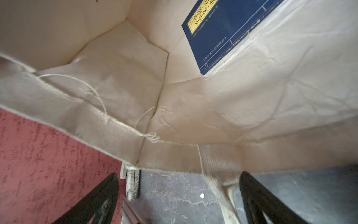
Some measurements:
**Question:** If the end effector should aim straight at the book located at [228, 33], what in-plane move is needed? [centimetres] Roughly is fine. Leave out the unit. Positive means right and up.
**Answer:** 7, 10

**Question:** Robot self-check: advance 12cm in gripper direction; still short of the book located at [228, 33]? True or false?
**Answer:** true

